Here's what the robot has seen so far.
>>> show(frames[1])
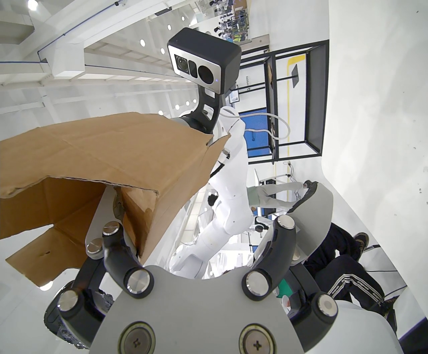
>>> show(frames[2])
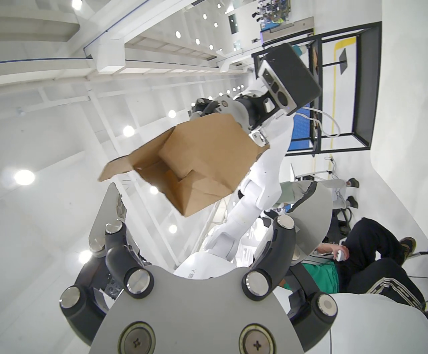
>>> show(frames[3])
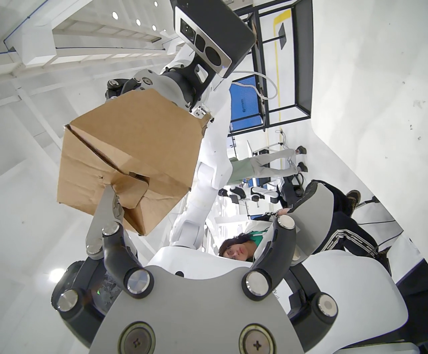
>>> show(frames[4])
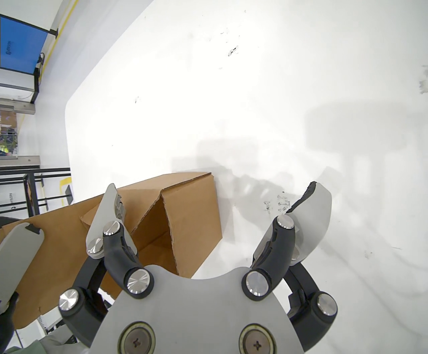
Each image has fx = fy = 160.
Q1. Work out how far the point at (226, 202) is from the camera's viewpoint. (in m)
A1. 0.190 m

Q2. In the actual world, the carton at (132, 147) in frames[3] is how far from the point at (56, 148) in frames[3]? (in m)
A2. 3.900 m

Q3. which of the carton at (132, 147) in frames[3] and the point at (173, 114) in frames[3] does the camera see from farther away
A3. The point at (173, 114) in frames[3]

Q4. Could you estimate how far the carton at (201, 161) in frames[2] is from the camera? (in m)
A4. 0.140 m

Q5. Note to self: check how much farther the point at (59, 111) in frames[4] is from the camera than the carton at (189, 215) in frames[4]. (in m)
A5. 2.223 m

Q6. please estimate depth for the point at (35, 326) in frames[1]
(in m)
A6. 2.301 m

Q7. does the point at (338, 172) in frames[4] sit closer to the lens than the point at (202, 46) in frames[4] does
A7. Yes

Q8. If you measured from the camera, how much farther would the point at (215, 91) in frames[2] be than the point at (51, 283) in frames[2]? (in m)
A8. 3.100 m

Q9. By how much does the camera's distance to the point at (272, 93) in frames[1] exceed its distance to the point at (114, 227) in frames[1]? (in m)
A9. 0.973 m

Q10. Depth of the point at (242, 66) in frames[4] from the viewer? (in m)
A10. 0.163 m

